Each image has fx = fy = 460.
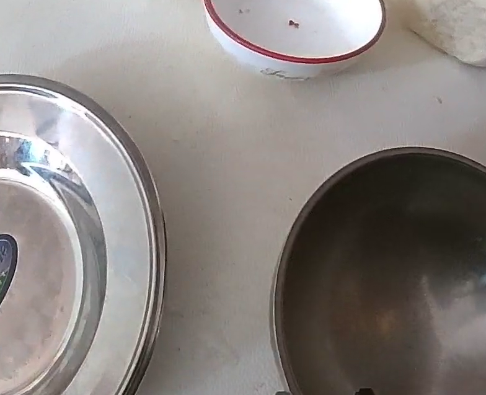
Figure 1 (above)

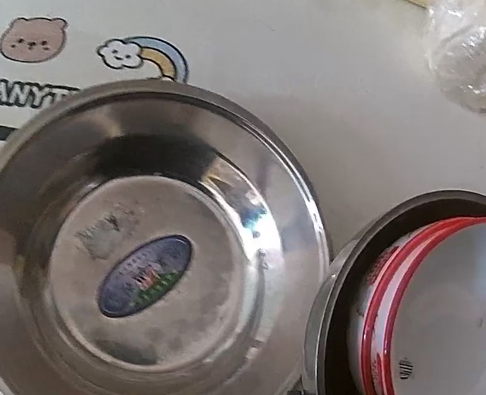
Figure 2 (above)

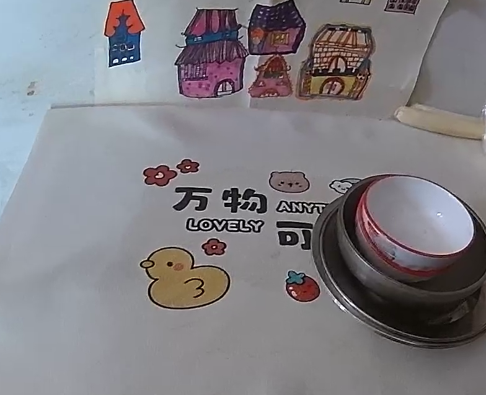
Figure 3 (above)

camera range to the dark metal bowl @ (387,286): 30.2 cm
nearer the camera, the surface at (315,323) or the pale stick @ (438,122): The surface at (315,323)
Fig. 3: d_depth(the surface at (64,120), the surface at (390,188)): 16.4 cm
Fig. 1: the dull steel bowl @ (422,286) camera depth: 17.0 cm
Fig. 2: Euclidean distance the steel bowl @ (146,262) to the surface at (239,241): 4.7 cm
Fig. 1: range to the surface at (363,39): 21.6 cm
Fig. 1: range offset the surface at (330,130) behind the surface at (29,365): 6.7 cm
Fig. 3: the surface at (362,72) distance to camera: 53.7 cm
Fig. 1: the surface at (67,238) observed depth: 18.1 cm
